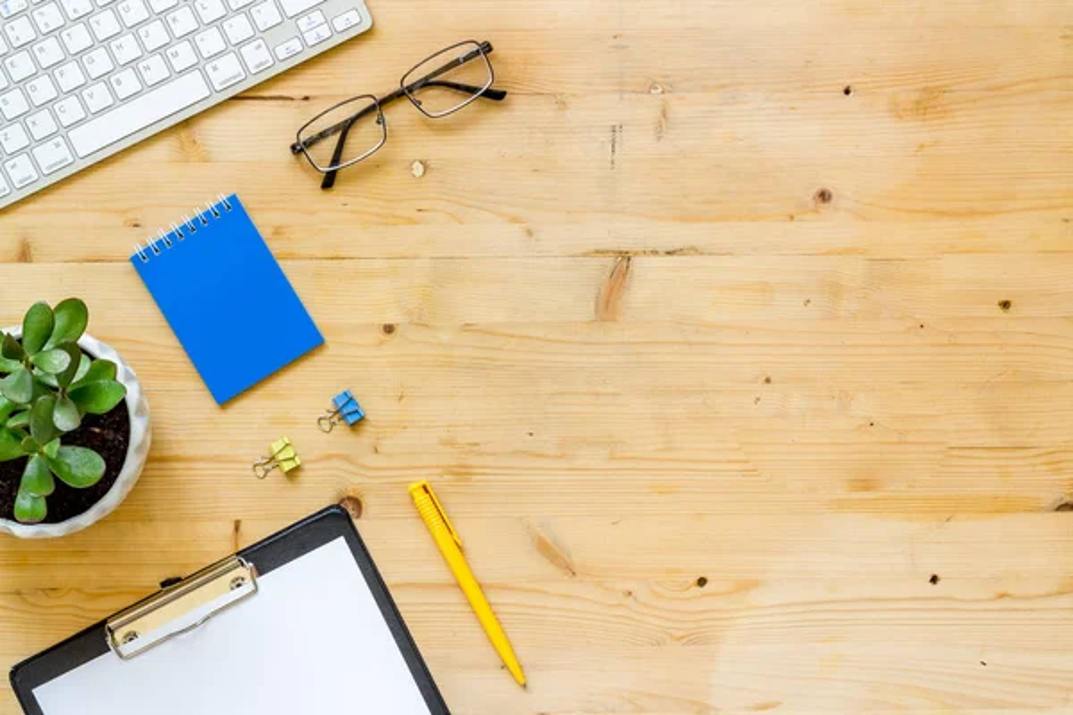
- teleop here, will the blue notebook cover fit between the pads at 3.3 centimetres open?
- no
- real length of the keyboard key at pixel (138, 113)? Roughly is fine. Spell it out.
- nine centimetres
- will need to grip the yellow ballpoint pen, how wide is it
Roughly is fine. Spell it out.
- one centimetre
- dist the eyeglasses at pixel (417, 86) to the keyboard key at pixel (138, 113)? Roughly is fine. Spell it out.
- eighteen centimetres
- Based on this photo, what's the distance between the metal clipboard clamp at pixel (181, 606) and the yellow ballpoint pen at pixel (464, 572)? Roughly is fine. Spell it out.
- eighteen centimetres
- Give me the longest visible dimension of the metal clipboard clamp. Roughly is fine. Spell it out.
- ten centimetres
